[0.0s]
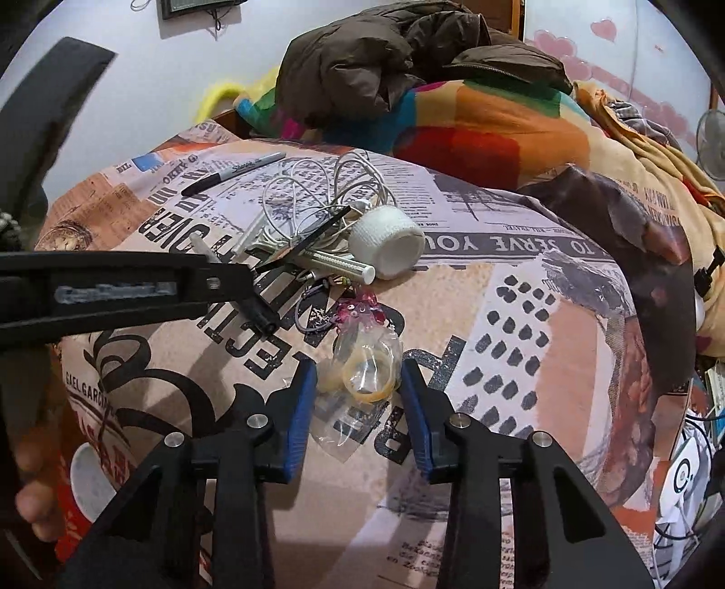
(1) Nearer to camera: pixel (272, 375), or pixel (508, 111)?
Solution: Pixel (272, 375).
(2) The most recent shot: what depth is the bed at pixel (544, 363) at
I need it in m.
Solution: Roughly 0.124 metres.
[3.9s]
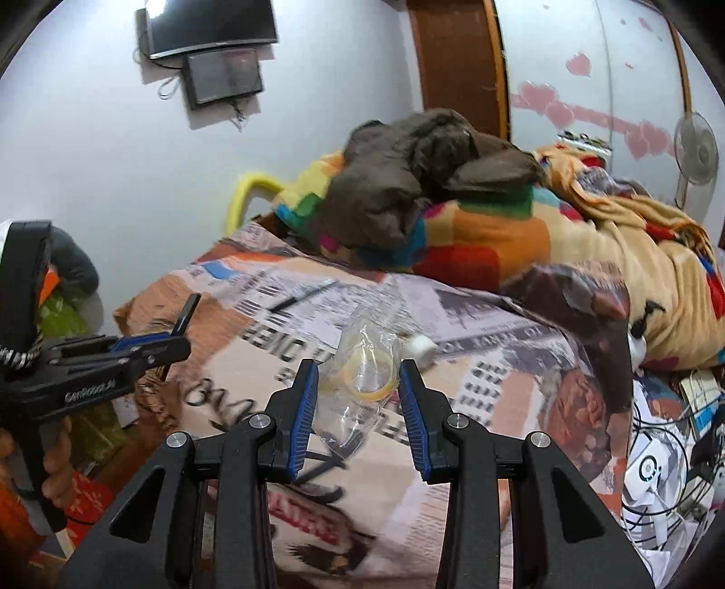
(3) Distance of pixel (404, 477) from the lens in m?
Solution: Roughly 0.226 metres.
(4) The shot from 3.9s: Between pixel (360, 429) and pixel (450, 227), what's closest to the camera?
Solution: Pixel (360, 429).
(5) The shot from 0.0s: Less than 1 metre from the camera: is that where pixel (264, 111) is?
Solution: Yep.
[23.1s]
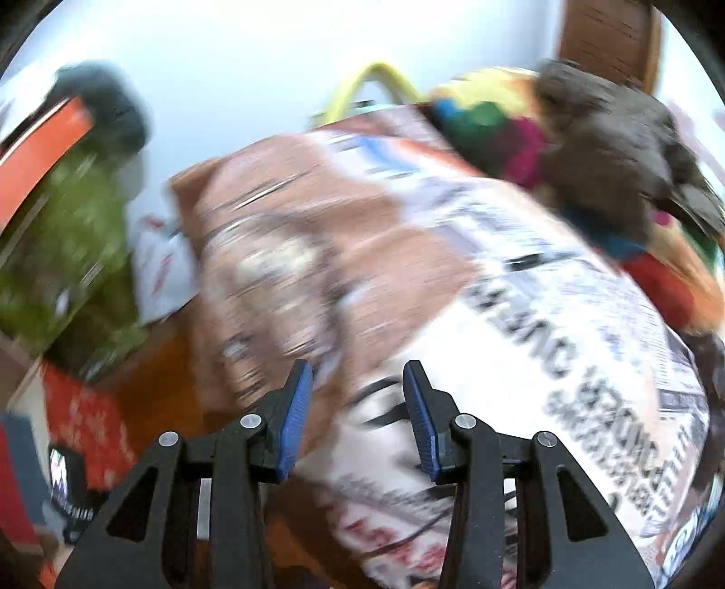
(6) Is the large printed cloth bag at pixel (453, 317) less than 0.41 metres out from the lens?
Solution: Yep.
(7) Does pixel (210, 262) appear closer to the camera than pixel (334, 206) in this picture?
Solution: Yep.
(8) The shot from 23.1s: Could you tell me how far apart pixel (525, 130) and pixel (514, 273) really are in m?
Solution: Roughly 0.409 metres.
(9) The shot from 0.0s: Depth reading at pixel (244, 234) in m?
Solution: Roughly 0.189 metres.
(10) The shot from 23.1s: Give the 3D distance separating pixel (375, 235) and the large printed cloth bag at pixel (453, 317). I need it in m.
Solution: Roughly 0.113 metres.
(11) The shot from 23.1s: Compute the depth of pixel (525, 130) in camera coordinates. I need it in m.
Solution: Roughly 0.414 metres.
